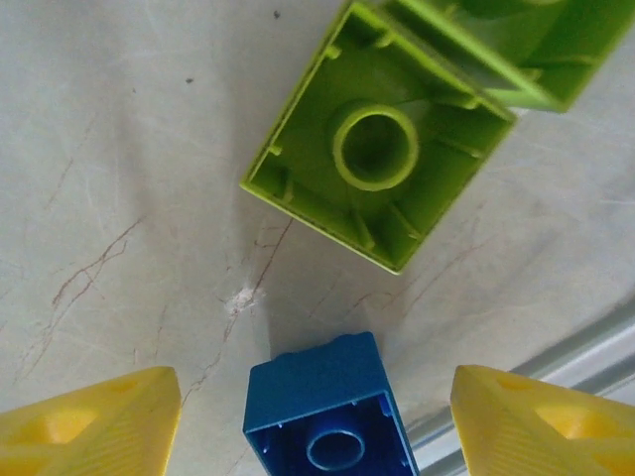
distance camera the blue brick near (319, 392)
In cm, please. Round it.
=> 8
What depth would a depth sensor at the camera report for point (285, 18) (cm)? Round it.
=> 7
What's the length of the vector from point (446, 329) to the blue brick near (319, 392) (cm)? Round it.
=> 4
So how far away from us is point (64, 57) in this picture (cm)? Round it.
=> 7
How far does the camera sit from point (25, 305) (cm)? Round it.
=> 9
